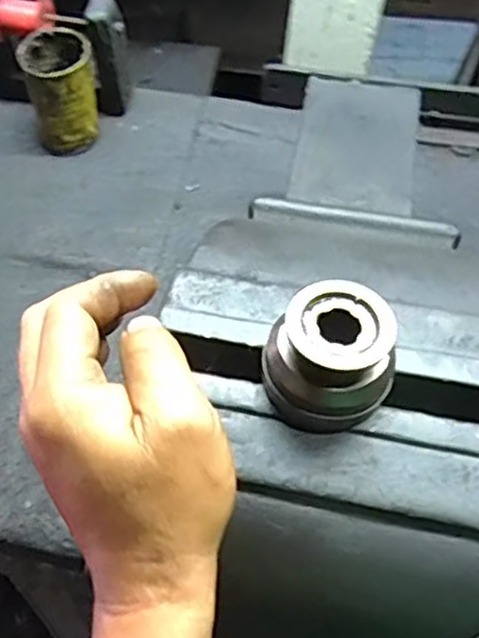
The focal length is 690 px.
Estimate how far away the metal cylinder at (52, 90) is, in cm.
77.3
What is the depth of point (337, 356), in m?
0.287
